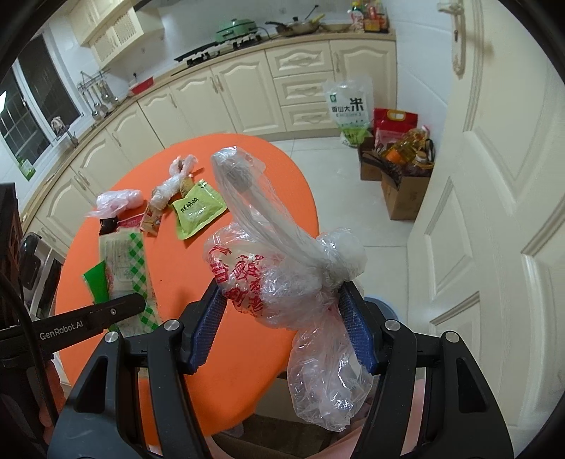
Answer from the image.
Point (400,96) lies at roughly 42 inches from the camera.
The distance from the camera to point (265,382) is 6 inches.
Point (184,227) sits 11 inches from the camera.
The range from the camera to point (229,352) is 7 inches.
